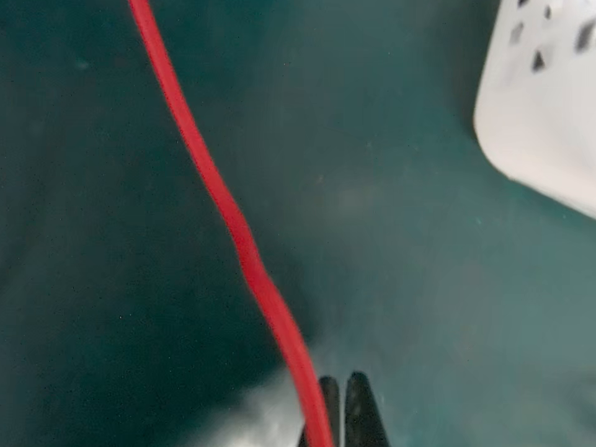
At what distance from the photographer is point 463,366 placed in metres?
0.130

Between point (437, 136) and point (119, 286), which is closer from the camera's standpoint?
point (119, 286)

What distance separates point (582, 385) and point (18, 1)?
0.197 m

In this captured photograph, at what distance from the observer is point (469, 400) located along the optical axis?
133 mm

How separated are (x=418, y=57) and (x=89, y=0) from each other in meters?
0.082

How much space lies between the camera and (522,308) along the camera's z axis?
13.6 cm

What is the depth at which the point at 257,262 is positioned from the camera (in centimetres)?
10.4

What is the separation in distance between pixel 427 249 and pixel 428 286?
0.033ft

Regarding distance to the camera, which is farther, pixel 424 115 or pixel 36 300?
pixel 424 115

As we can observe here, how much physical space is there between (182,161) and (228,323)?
0.038 metres

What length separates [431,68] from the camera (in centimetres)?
11.4

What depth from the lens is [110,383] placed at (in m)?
0.099

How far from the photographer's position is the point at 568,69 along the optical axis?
7.5 centimetres

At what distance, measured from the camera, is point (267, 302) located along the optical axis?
10.6cm

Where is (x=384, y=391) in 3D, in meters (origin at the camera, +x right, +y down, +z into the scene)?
(0.025, 0.043, 0.122)

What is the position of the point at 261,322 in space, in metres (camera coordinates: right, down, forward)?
(-0.008, 0.022, 0.108)
